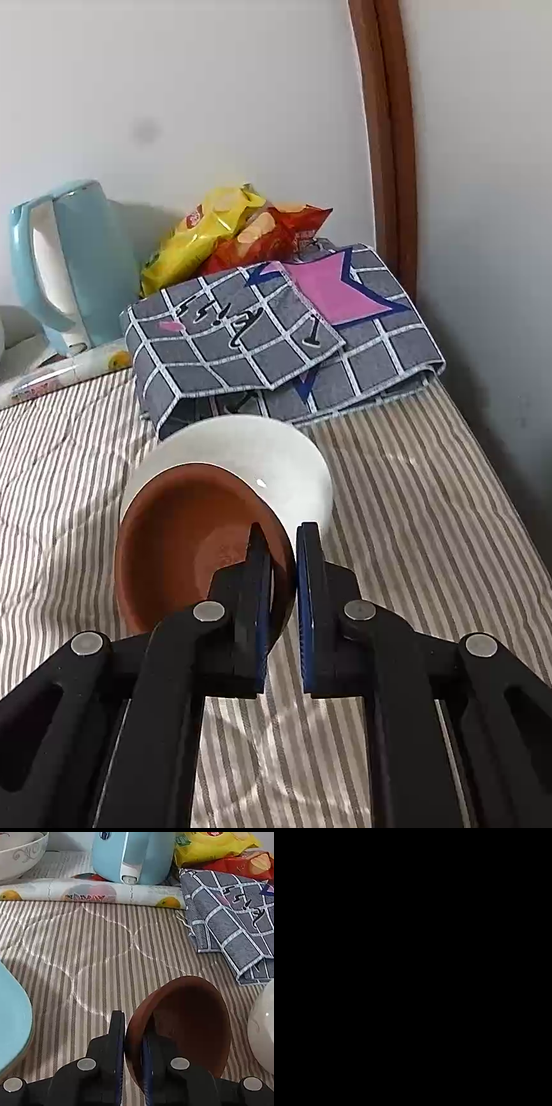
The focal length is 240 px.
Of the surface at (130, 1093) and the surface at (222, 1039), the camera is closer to the surface at (222, 1039).
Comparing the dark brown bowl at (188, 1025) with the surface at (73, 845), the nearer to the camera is the dark brown bowl at (188, 1025).
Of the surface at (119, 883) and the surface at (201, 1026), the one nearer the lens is the surface at (201, 1026).
